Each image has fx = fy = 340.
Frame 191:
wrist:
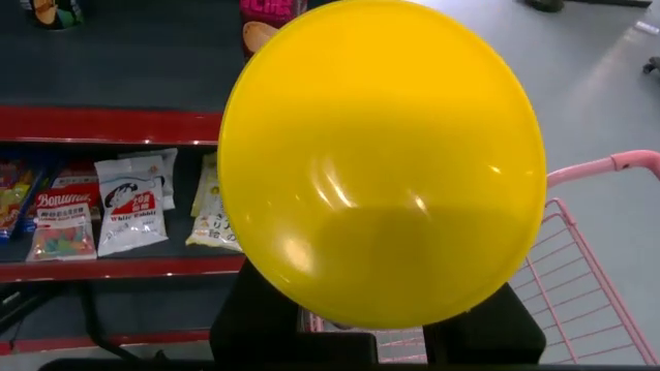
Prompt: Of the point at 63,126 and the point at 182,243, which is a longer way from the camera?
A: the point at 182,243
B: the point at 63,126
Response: A

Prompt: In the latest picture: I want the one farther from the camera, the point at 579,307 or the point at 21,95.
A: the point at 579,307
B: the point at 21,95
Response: A

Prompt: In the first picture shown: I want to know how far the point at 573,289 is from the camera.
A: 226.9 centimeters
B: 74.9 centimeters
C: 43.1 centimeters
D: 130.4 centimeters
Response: D

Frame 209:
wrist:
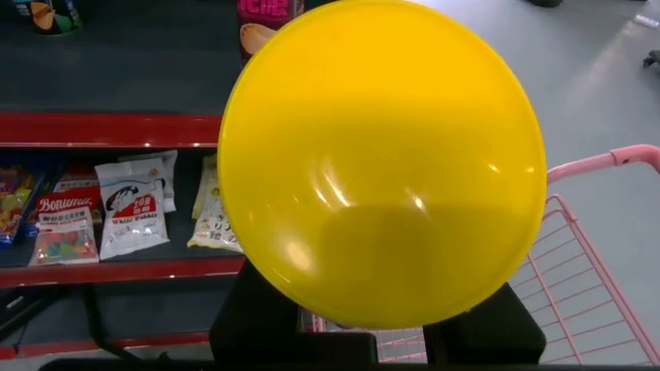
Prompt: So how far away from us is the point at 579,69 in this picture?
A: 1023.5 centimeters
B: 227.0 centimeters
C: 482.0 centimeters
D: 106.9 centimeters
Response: B

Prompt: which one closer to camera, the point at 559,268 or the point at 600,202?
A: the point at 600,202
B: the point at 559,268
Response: B

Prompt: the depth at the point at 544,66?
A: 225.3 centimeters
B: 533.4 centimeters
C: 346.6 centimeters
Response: A

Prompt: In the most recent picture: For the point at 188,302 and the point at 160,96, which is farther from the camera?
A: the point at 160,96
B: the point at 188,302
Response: B

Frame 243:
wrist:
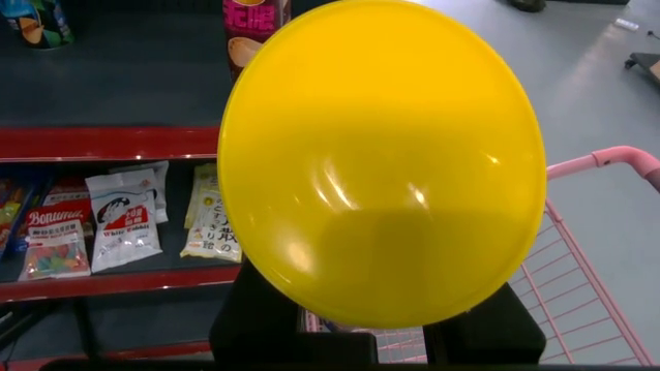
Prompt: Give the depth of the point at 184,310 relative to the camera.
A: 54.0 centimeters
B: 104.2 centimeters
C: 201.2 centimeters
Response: B

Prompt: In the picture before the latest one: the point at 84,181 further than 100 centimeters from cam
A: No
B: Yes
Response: A

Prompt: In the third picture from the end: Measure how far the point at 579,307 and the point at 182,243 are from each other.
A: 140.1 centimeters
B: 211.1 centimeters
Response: A

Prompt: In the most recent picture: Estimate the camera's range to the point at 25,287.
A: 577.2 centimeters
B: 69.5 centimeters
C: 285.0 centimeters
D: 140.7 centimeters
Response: B

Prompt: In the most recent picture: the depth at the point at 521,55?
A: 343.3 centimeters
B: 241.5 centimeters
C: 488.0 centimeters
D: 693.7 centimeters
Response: B

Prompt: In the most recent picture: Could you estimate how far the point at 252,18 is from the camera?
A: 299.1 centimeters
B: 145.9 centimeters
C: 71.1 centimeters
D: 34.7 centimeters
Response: D

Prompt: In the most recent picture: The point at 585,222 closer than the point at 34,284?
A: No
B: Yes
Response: A

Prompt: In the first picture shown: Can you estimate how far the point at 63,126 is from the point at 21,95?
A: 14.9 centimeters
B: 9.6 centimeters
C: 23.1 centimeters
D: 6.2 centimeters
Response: D

